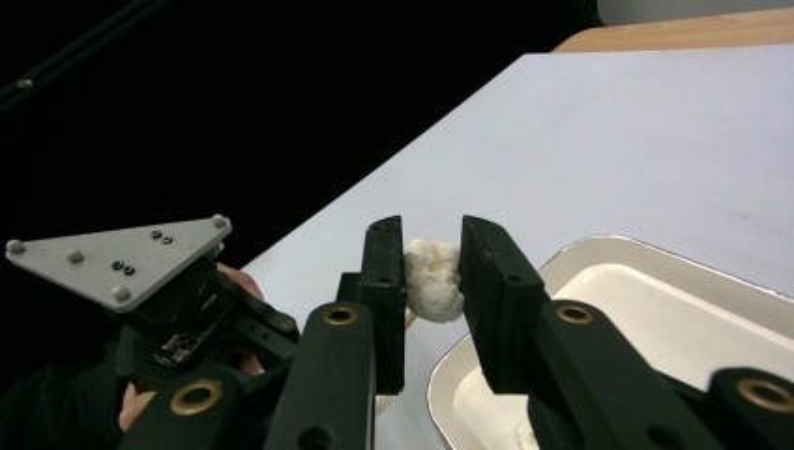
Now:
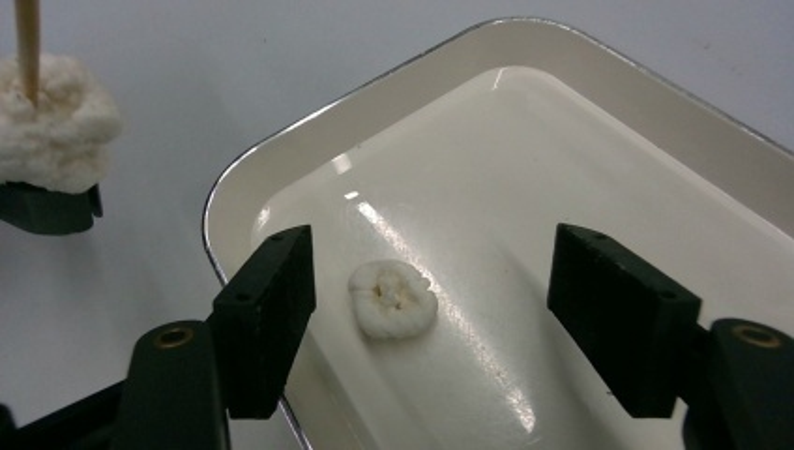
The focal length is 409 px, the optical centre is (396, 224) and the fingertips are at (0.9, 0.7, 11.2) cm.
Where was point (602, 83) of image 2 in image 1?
[659, 268]
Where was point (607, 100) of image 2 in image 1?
[668, 278]
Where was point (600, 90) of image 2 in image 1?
[660, 272]
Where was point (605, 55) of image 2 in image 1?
[653, 252]
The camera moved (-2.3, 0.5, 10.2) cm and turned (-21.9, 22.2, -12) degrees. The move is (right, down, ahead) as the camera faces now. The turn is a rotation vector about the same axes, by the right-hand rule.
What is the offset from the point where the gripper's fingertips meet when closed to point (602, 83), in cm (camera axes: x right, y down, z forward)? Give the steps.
In image 1: (659, 268)
Lens distortion: small
Corrected for the turn = (659, 268) rotated by (21.9, -22.2, 12) degrees = (476, 145)
Shift in x = 476 - 602 = -126 px
Pixels from centre = 476 - 396 = 80 px
Depth = (focal length * move right - pixels from centre * move ahead) / shift = (409 * (-2.3) - 80 * 10.2) / (-126) = (-940.7 - 816) / (-126) = -1756.7 / (-126) = 13.9 cm
Right of the camera = (x - centre x) * depth / focal length = (602 - 396) * 13.9 / 409 = 7.0 cm
Down from the camera = (y - centre y) * depth / focal length = (83 - 224) * 13.9 / 409 = -4.8 cm
Offset = (right, down, depth) - fingertips = (7.0, -4.8, 13.9) - (0.9, 0.7, 11.2) = (6.1, -5.5, 2.7) cm
If I closed now, would that point be between the fingertips? no
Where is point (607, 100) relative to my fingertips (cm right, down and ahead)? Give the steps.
In image 1: (668, 278)
Lens distortion: small
Corrected for the turn = (668, 278) rotated by (21.9, -22.2, 12) degrees = (480, 155)
Shift in x = 480 - 607 = -127 px
Pixels from centre = 480 - 396 = 84 px
Depth = (focal length * move right - pixels from centre * move ahead) / shift = (409 * (-2.3) - 84 * 10.2) / (-127) = (-940.7 - 856.8) / (-127) = -1797.5 / (-127) = 14.2 cm
Right of the camera = (x - centre x) * depth / focal length = (607 - 396) * 14.2 / 409 = 7.3 cm
Down from the camera = (y - centre y) * depth / focal length = (100 - 224) * 14.2 / 409 = -4.3 cm
Offset = (right, down, depth) - fingertips = (7.3, -4.3, 14.2) - (0.9, 0.7, 11.2) = (6.4, -5.0, 3.0) cm
If I closed now, would that point be between the fingertips? no
